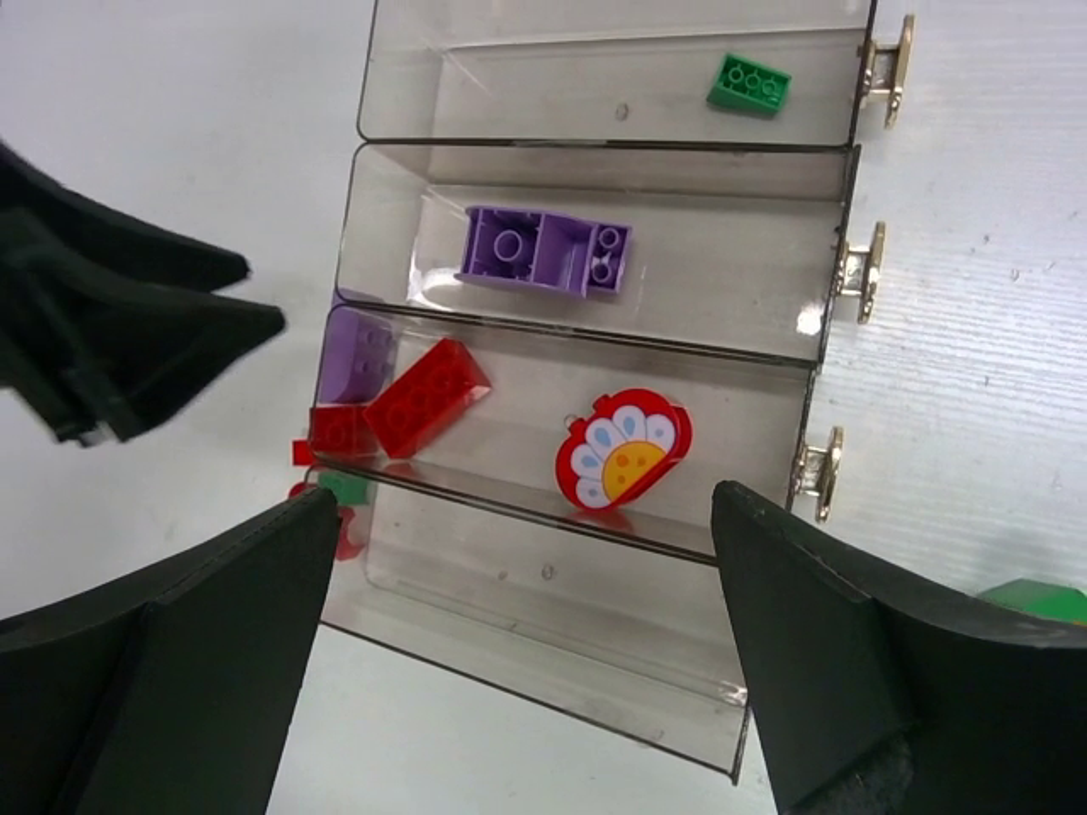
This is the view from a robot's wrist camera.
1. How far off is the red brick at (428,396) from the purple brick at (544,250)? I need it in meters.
about 0.107 metres
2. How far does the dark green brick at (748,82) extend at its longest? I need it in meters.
about 0.033 metres
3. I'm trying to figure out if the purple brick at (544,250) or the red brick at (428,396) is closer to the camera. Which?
the purple brick
